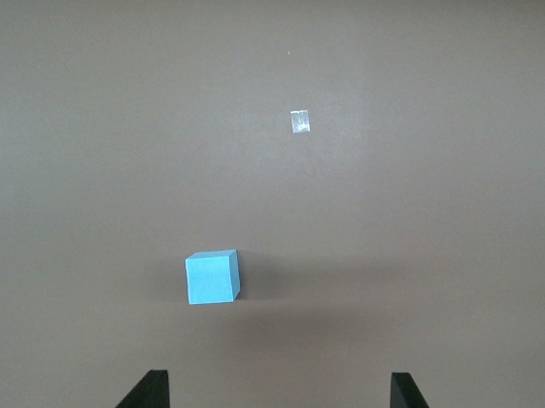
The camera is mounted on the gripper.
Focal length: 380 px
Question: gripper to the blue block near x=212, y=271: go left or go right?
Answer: Left.

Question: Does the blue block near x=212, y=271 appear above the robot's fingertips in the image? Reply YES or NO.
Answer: YES.

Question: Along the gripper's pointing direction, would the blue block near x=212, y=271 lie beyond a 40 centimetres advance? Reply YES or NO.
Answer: NO.

